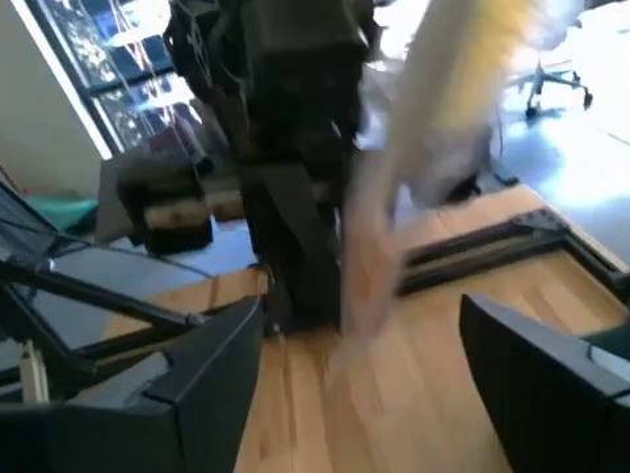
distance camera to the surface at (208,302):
0.70 m
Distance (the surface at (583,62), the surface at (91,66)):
3.79 m
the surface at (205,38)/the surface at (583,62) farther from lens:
the surface at (583,62)
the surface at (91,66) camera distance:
3.24 m
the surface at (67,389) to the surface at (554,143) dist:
2.79 m
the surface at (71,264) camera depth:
2.84 m
